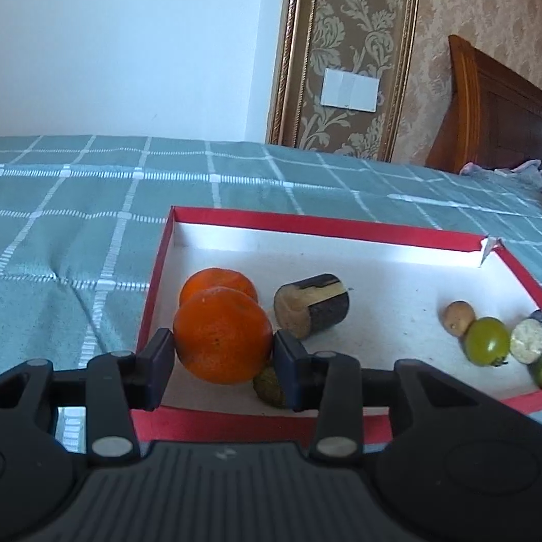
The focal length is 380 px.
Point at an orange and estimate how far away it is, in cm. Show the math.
Position in the image: (222, 332)
Endpoints: (222, 287), (222, 384)
Size in the image = 384 - 287 = 97 px
Real size ≈ 3.7 cm
Depth = focal length × real size / size in the image = 380 × 3.7 / 97 = 14.5 cm
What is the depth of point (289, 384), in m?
0.11
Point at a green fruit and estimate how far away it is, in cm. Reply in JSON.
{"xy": [487, 337], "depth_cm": 20.3}
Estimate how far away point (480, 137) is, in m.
0.98
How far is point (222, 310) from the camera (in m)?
0.14
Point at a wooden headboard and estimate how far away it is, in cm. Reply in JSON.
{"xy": [499, 121], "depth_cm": 102.6}
